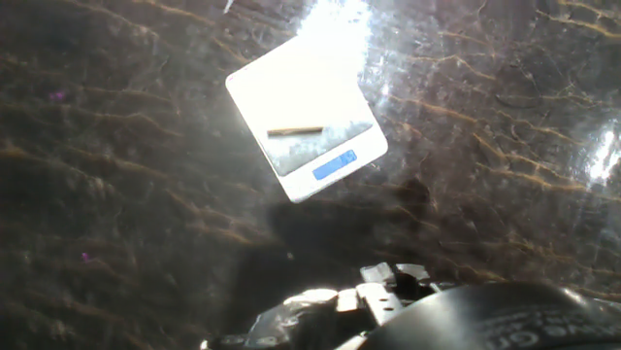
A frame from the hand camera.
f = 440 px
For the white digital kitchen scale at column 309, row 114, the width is 10.6 centimeters.
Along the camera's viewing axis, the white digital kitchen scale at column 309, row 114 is 40.8 centimeters out.
